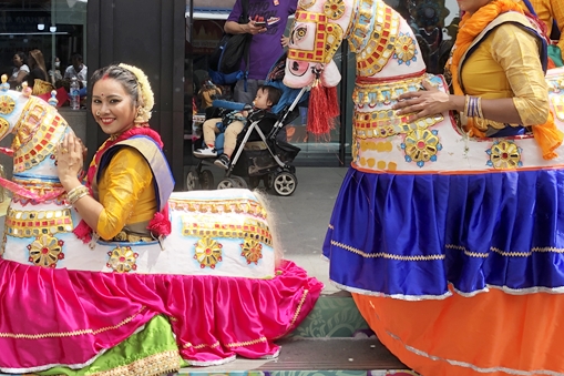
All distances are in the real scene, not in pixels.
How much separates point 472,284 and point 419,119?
26.7 inches

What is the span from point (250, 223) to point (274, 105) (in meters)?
2.99

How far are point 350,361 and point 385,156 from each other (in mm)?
1039

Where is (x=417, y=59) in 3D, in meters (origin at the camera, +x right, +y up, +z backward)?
(0.56, 0.53, -3.23)

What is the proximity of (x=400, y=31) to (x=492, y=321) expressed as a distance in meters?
1.23

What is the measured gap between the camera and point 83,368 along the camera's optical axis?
339 centimetres

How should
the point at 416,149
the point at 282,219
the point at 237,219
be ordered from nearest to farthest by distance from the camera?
the point at 416,149 < the point at 237,219 < the point at 282,219

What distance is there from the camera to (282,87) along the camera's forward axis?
22.1 feet

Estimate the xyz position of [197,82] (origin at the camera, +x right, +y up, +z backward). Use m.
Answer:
(-0.94, 1.18, -8.81)

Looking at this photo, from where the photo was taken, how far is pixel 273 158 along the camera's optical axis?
6.78m

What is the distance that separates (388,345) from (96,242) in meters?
1.38

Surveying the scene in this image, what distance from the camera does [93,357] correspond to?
11.2ft

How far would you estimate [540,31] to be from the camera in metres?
3.08

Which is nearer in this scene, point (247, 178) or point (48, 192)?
point (48, 192)

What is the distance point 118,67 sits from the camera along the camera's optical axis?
3547 mm

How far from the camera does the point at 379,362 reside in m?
3.68

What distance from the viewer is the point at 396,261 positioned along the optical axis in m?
3.09

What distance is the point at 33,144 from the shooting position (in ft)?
11.5

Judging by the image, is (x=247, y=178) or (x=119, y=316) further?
(x=247, y=178)

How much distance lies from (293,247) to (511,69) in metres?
2.40

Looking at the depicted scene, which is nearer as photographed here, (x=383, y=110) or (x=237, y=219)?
(x=383, y=110)

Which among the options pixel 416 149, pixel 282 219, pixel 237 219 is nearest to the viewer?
pixel 416 149

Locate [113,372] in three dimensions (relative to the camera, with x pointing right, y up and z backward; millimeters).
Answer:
(-712, -776, -3400)
